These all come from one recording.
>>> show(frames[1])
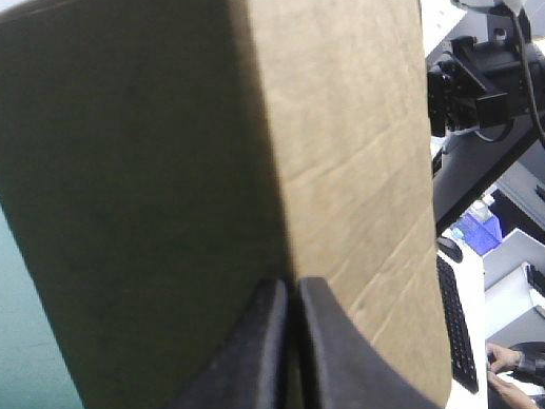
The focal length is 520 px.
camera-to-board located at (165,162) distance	123 mm
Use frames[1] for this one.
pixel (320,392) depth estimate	75 mm
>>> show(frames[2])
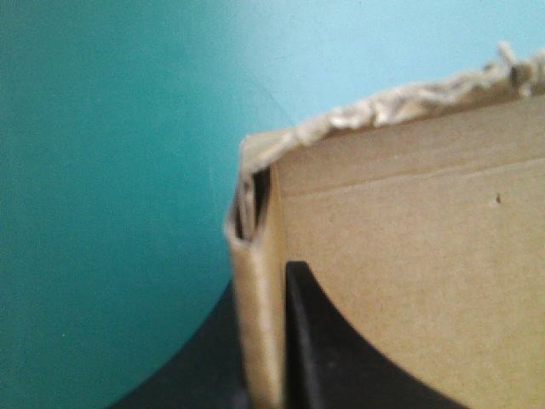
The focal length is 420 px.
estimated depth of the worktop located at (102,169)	338 mm
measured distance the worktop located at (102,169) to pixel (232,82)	126 mm
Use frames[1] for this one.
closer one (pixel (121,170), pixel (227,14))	pixel (227,14)
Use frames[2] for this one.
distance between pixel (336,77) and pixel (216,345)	292 mm
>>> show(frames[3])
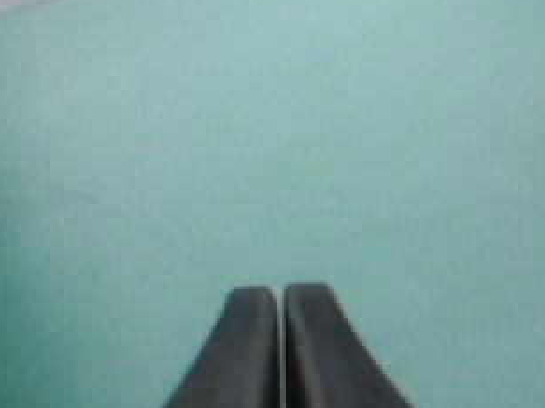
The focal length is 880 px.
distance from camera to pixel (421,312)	421 mm
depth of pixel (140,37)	636 mm
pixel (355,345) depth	100 mm
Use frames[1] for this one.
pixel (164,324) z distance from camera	147 mm
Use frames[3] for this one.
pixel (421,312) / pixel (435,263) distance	33 mm
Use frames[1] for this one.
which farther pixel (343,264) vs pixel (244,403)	pixel (343,264)
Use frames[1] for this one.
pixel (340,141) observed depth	137 mm
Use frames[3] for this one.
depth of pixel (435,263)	443 mm
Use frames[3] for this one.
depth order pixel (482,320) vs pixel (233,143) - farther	pixel (233,143)
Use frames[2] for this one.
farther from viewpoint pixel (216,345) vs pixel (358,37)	pixel (358,37)
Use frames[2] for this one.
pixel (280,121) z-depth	335 mm
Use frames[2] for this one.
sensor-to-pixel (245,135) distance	335 mm
